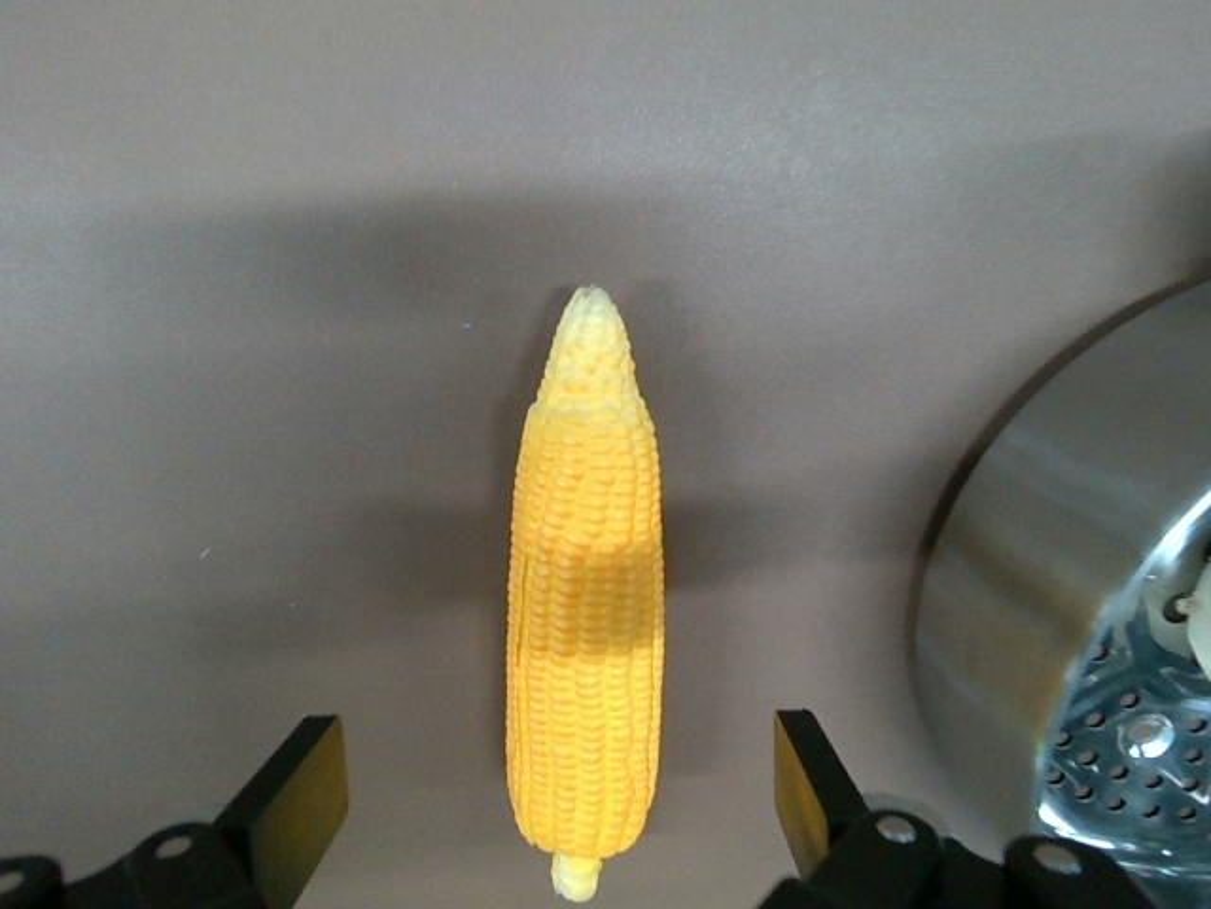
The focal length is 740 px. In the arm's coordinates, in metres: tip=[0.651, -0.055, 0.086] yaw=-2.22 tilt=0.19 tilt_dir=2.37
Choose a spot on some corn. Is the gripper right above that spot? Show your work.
Corn: at (587, 569)
Where the gripper would land: (573, 621)
Gap right in the image: about 0.004 m
Gap up in the image: about 0.016 m
Image right, in the arm's axes = (cos(yaw), sin(yaw)) = (cos(-2.22), sin(-2.22)) = (-0.605, -0.797)
Image up, in the arm's axes = (-sin(yaw), cos(yaw)) = (0.797, -0.605)
Move = gap right * image right + gap up * image up = 0.004 * (-0.605, -0.797) + 0.016 * (0.797, -0.605) = (0.010, -0.013) m
Target = tip + move = (0.651, -0.055) + (0.010, -0.013) = (0.661, -0.068) m
Length of the move = sqrt(0.010^2 + (-0.013)^2) = 0.016 m
Lined up (within 0.02 m)? 0.016 < 0.02, so yes
